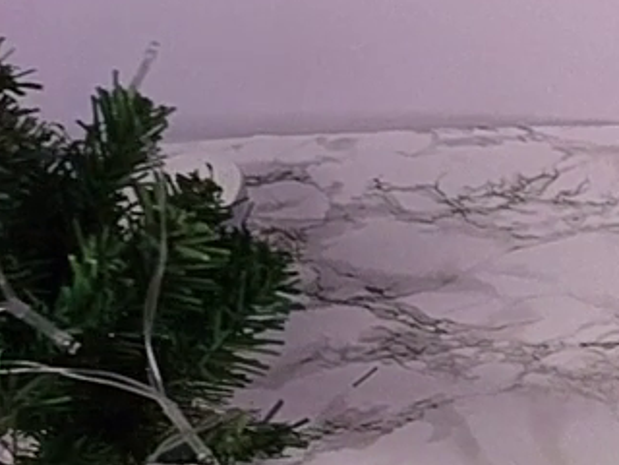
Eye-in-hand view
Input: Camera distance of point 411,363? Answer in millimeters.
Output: I'd say 393 mm.
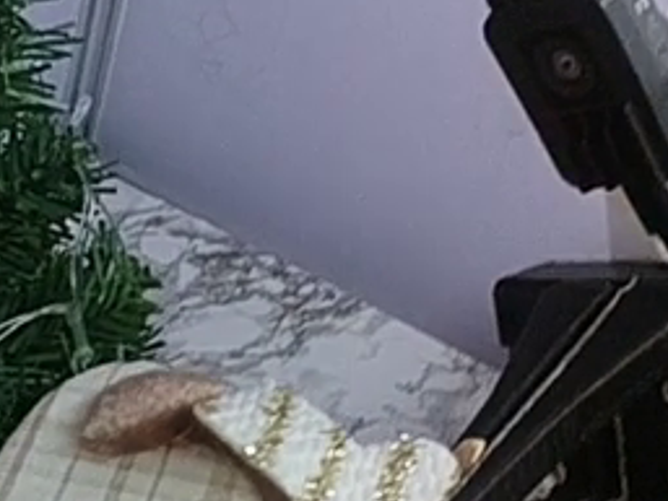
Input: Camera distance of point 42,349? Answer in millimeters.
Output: I'd say 232 mm.
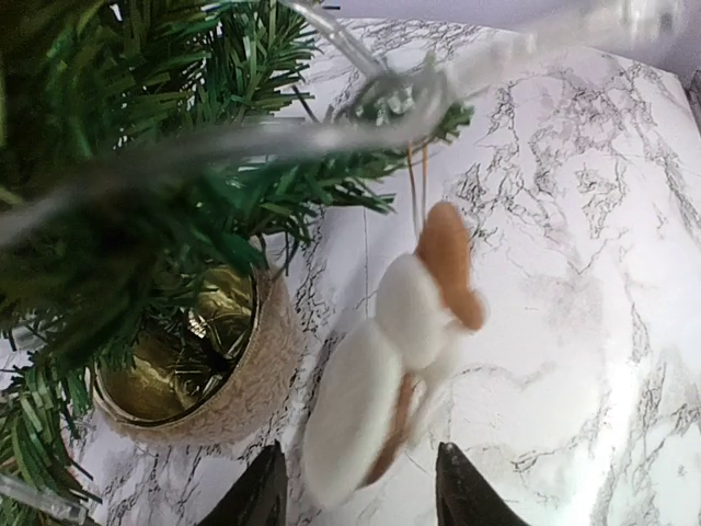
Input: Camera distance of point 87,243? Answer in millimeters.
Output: I'd say 72 mm.
